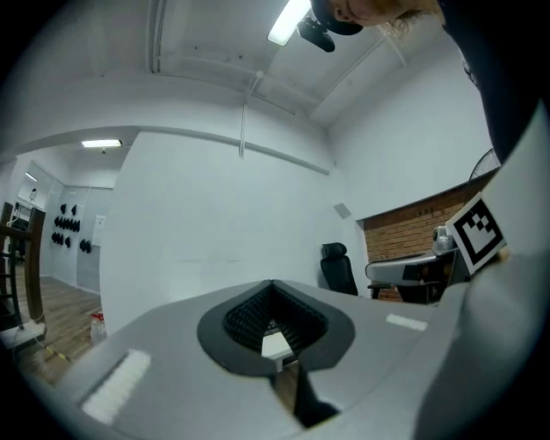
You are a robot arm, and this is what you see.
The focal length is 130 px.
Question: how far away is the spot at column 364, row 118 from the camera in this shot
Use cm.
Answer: 137 centimeters.

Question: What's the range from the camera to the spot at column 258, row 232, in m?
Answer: 1.02 meters.

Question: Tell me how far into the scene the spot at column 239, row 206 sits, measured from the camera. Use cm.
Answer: 100 centimeters.

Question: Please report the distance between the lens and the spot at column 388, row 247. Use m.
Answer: 1.24 meters.

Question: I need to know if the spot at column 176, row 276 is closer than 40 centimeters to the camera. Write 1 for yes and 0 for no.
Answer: 0

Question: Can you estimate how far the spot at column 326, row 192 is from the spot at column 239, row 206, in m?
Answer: 1.12 meters.

